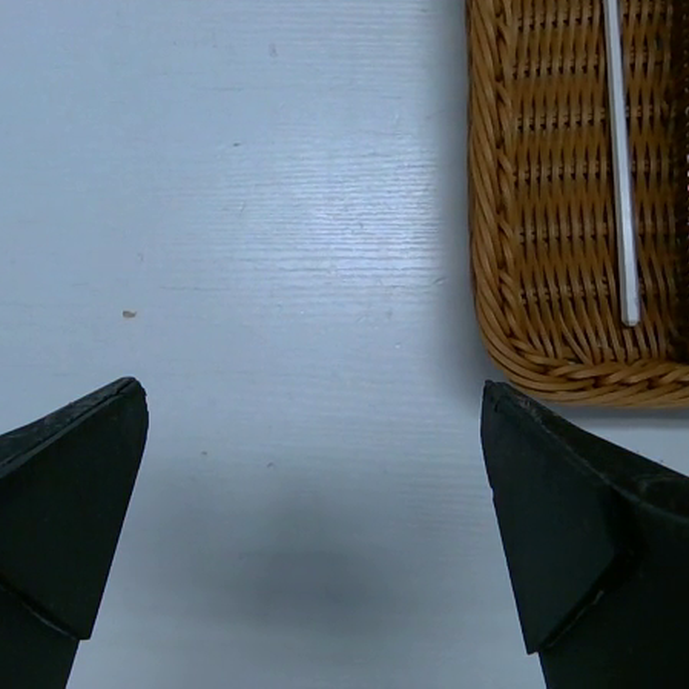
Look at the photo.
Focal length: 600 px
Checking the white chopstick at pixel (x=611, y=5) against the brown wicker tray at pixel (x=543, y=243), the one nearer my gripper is the brown wicker tray.
